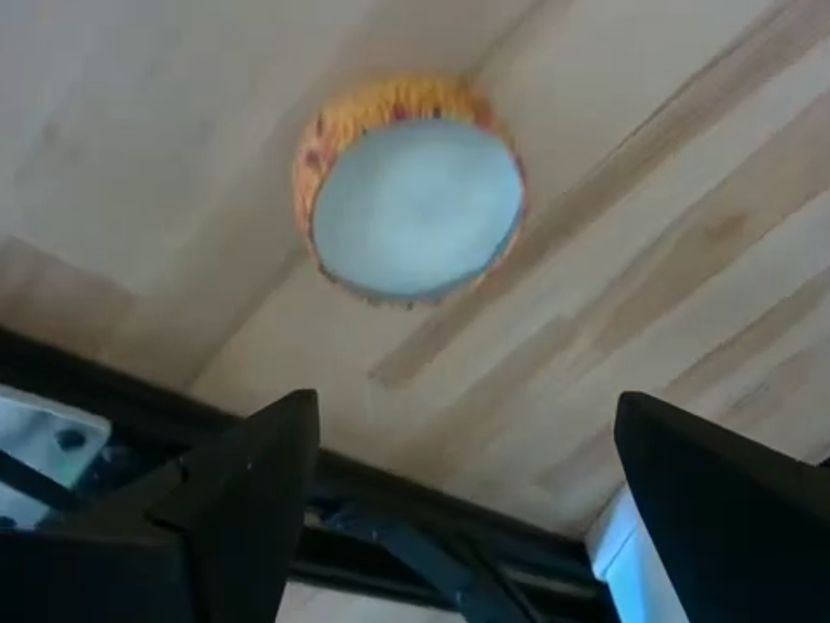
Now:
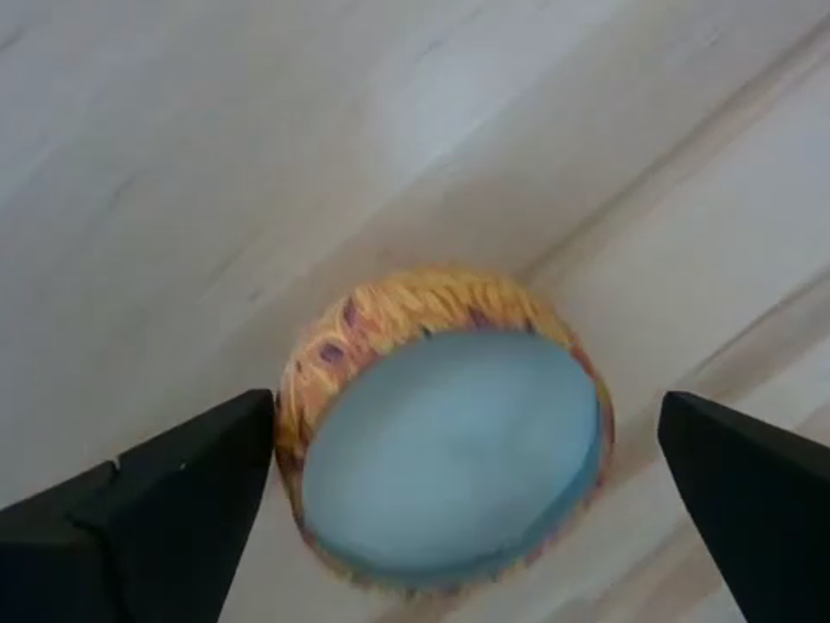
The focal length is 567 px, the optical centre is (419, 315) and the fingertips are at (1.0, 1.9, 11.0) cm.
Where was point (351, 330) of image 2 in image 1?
[321, 139]
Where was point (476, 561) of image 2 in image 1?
[453, 281]
